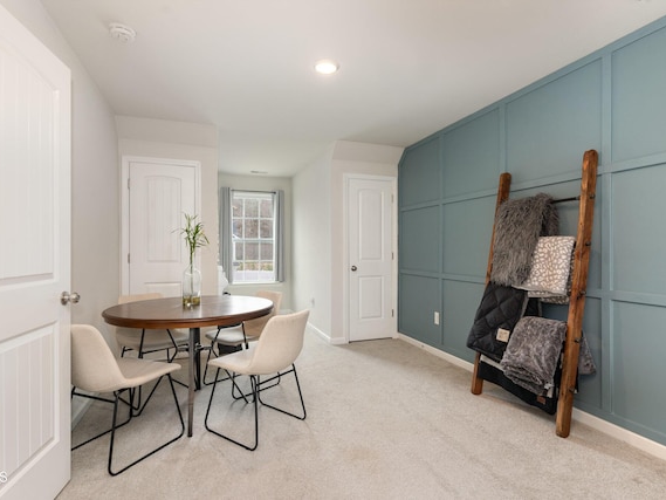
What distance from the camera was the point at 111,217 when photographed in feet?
10.6

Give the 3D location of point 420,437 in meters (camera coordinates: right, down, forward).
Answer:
(0.53, 1.12, 2.10)

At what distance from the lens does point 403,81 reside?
262 centimetres

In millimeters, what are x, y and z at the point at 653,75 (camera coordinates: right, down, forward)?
(1792, -974, 1924)

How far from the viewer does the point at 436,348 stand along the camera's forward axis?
372 cm

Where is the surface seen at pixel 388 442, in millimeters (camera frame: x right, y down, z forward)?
(323, 1121, 2058)

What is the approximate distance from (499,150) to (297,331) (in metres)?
2.26

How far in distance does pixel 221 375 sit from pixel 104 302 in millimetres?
1153

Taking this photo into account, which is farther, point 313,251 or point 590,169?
point 313,251

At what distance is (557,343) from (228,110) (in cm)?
313

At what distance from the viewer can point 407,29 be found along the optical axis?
6.60 ft

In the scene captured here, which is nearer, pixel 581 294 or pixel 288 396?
pixel 581 294

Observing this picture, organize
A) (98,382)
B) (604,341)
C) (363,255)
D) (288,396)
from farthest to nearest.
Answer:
(363,255), (288,396), (604,341), (98,382)

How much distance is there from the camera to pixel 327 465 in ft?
6.04

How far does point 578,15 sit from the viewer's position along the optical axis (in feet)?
6.13

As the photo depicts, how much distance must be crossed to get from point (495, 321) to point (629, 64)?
179 centimetres

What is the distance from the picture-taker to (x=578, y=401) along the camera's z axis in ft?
7.51

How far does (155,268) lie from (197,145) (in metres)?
1.31

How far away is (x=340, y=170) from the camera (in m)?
4.20

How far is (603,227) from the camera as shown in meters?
2.15

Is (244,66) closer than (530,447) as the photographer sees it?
No

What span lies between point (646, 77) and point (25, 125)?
307 centimetres

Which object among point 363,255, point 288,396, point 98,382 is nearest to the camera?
point 98,382
